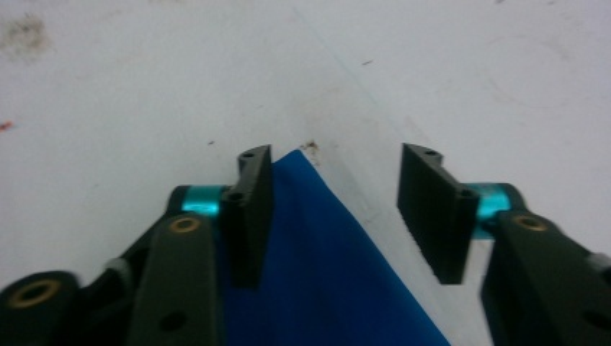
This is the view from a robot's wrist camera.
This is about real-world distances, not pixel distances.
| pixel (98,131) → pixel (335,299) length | 12 cm |
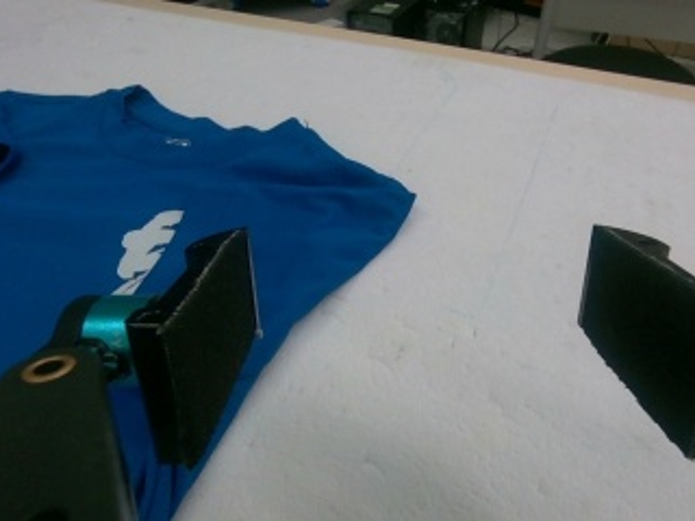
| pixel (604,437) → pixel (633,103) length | 26 cm |
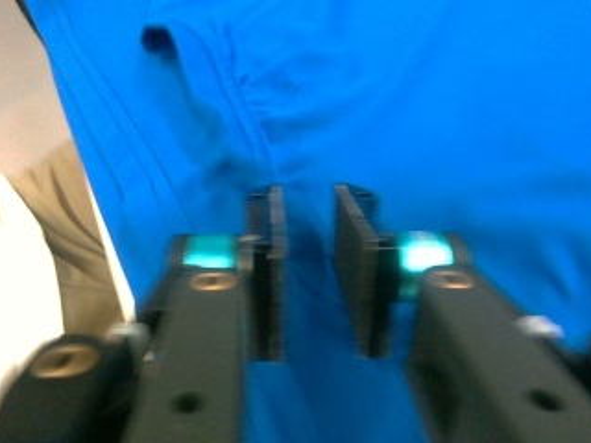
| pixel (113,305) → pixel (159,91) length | 20 cm |
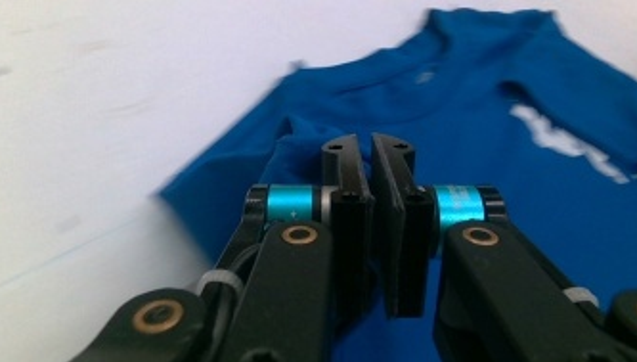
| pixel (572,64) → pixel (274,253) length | 31 cm |
